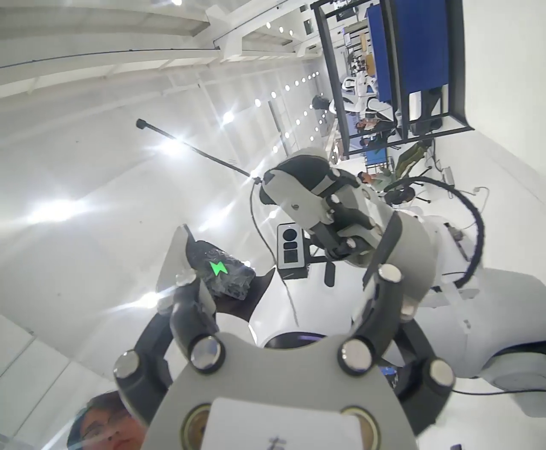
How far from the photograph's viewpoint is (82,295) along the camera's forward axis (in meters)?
3.442

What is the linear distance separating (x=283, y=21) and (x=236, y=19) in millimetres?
2143

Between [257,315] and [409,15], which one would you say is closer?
[257,315]

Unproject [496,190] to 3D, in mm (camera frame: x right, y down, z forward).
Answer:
(1527, -185, 1418)

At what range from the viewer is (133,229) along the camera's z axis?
4.204 metres

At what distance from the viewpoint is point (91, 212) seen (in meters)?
3.586

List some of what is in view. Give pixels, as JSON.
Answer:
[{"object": "zip tie", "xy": [193, 147]}]

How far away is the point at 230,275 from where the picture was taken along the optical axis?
0.531 m

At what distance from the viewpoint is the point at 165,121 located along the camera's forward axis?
15.424 ft

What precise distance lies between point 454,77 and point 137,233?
537.3cm

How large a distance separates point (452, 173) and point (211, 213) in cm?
523.2

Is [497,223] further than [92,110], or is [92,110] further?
[92,110]

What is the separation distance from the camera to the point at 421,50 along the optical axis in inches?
49.54

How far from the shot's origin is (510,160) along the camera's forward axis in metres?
1.222

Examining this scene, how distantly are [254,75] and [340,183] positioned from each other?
8.191 meters

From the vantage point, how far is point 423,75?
52.30 inches

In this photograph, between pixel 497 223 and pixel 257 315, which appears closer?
pixel 257 315

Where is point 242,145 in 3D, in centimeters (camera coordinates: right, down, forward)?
(-126.3, -225.1, 644.5)
